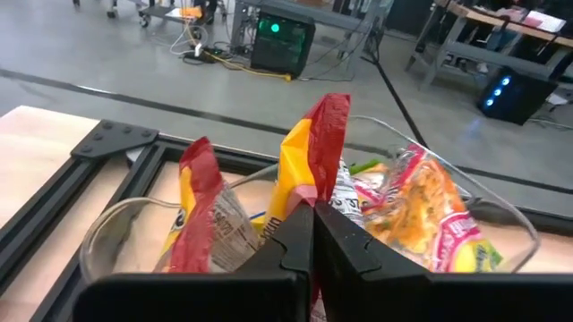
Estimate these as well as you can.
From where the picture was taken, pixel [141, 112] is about 1.81 m away.
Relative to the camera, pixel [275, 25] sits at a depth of 2.46 m.
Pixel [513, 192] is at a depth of 2.09 m.
